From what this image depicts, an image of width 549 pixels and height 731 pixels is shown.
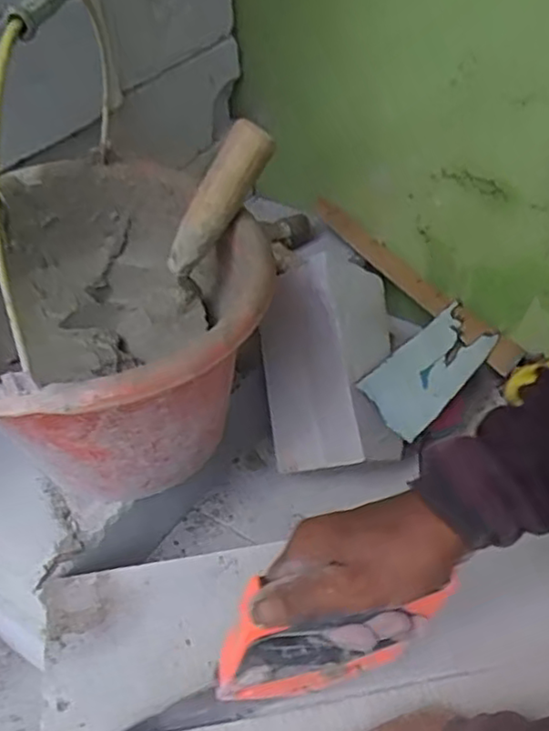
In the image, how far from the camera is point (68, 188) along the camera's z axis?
626 mm

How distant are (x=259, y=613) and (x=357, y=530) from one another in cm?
6.7

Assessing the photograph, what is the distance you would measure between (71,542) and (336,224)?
507mm

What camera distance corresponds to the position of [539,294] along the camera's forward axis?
2.586ft

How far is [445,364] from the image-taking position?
0.736 metres

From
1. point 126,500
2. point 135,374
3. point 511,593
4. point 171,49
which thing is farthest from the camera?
point 171,49

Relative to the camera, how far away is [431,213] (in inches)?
32.37

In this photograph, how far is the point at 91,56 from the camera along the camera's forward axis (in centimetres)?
64.9

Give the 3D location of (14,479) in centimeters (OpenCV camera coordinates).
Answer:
(-24.1, 10.9, 63.4)

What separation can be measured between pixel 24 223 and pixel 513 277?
52.1 centimetres

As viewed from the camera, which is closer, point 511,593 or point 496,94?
point 511,593

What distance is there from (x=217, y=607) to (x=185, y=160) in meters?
0.536

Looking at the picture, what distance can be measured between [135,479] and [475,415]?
42.9 centimetres

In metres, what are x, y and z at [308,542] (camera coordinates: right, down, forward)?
(0.019, 0.097, 0.356)

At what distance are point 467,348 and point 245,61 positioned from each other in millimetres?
432

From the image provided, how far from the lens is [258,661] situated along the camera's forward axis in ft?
1.270

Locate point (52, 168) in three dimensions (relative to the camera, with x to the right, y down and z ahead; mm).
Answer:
(-185, -161, 616)

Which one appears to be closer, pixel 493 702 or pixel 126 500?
pixel 493 702

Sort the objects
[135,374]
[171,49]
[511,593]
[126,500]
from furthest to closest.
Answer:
[171,49] > [126,500] > [511,593] > [135,374]

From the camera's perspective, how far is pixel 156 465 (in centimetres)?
56.6

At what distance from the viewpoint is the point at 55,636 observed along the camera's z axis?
20.30 inches

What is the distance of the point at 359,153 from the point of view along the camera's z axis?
81.6 cm

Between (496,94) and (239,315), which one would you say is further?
(496,94)
